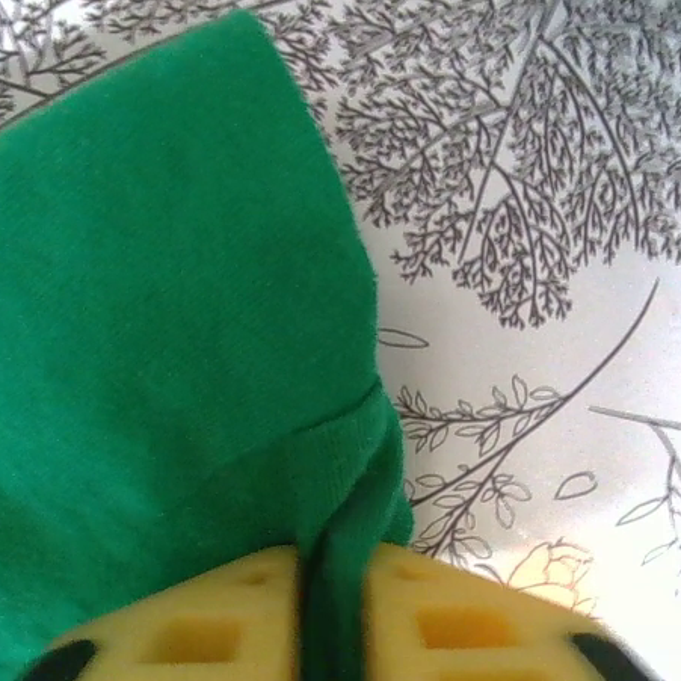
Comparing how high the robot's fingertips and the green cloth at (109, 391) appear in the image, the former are lower.
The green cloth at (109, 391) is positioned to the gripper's left.
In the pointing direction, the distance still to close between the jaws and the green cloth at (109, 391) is 0.8 centimeters.
